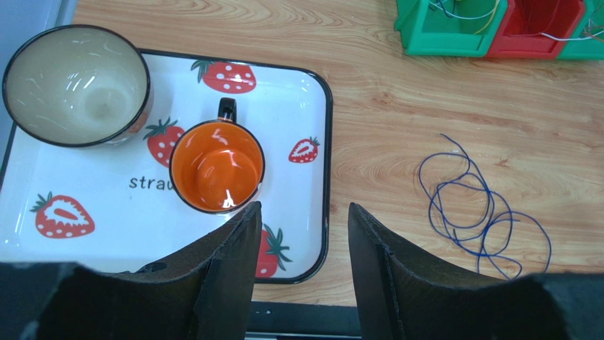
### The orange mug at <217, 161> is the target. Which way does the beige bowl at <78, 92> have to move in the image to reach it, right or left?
right

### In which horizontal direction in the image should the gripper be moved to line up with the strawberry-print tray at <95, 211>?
left

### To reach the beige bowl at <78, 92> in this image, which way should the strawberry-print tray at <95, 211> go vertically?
up

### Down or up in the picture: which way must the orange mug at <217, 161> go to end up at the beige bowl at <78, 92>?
up

